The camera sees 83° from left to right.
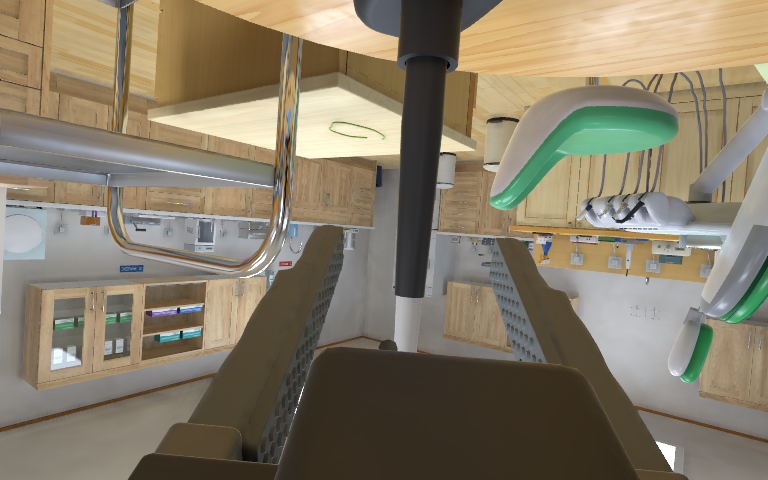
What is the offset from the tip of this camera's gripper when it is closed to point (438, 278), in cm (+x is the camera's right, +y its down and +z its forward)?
(67.5, 48.2, 533.9)

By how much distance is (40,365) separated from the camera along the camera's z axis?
3.121 m

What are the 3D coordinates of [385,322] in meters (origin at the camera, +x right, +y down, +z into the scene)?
(0.022, 1.227, 6.487)

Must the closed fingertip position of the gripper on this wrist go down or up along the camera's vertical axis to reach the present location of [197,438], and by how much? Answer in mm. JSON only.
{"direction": "down", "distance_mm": 28}

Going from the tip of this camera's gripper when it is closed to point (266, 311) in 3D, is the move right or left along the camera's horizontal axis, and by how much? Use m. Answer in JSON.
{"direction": "left", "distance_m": 0.042}

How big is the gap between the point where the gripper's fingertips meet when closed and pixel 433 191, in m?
0.066

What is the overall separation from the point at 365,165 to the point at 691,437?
4.452 meters

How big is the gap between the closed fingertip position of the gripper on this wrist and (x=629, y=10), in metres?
0.236

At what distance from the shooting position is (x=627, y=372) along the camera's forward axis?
4.650 m

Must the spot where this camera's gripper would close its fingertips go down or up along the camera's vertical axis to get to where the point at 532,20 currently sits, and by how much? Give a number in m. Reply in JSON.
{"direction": "up", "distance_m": 0.155}

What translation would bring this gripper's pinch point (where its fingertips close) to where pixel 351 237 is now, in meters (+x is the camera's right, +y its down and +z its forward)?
(-0.442, -0.037, 5.595)

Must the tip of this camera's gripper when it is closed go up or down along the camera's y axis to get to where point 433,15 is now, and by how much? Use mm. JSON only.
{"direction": "up", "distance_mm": 114}

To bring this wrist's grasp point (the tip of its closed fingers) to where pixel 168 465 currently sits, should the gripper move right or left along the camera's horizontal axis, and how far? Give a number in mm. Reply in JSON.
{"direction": "left", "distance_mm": 42}

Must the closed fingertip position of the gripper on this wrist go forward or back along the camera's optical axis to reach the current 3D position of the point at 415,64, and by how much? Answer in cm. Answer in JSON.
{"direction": "forward", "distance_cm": 5.3}

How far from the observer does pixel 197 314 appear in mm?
4216

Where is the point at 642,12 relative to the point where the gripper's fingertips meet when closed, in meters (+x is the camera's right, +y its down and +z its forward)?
(0.153, -0.150, 0.112)

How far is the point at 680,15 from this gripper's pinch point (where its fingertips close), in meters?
0.257

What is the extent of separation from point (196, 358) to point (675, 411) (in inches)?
192.59

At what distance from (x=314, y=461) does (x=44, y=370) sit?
405.7cm

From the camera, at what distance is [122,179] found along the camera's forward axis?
0.668 meters
